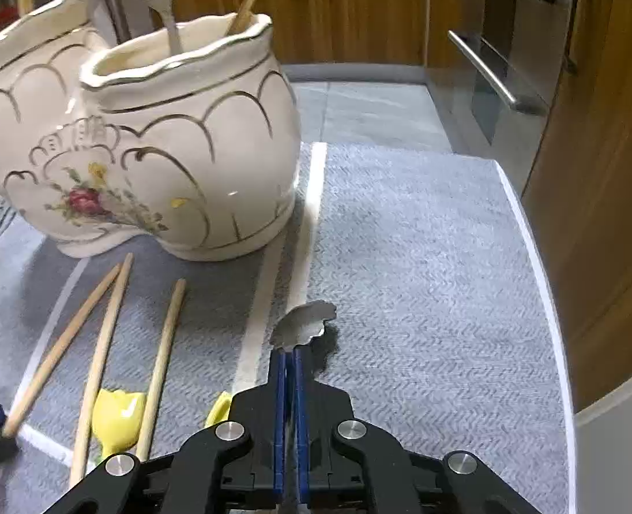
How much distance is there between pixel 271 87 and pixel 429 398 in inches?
5.00

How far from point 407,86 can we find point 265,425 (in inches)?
63.29

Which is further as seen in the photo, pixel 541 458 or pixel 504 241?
pixel 504 241

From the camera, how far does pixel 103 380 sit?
0.12 metres

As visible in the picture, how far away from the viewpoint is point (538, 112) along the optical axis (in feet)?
1.56

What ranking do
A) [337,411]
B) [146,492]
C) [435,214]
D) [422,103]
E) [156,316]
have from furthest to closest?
1. [422,103]
2. [435,214]
3. [156,316]
4. [337,411]
5. [146,492]

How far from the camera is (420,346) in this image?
0.13 m

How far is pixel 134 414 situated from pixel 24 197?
0.370 ft

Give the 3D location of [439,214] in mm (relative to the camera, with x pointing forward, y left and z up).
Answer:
(175, -64, 22)

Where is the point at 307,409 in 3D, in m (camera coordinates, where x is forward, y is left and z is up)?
(0.086, 0.002, -0.039)

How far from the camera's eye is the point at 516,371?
0.12 m

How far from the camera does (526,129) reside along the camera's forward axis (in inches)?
20.83

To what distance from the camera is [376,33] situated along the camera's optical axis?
126.7 cm

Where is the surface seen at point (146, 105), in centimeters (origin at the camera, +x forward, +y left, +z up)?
(9.9, 5.4, 5.0)

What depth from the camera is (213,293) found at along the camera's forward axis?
152mm

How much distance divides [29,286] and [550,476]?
0.903 feet

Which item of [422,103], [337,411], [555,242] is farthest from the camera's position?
[422,103]

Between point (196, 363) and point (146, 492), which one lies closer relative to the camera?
point (146, 492)

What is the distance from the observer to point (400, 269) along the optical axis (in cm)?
15.4

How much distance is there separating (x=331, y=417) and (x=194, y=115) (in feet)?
0.33

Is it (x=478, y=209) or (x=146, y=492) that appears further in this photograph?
(x=478, y=209)

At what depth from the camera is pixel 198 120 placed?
0.350 ft
